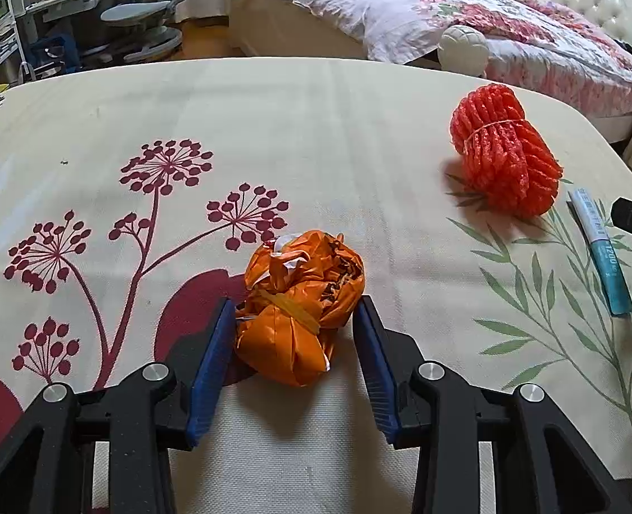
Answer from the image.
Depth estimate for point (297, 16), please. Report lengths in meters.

0.884

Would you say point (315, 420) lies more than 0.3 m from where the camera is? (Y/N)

N

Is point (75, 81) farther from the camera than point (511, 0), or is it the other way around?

point (511, 0)

